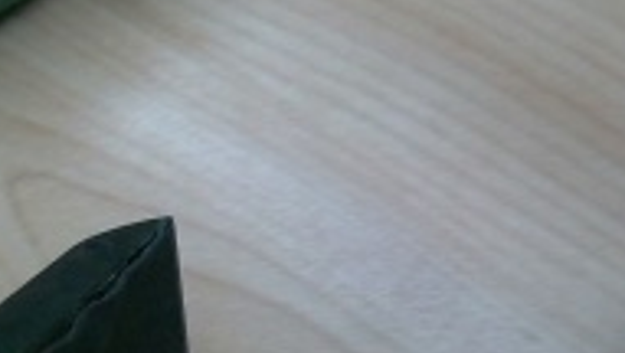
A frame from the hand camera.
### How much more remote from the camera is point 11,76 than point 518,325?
35 millimeters

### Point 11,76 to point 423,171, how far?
86 millimeters

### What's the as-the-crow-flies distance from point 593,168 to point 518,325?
35 millimeters

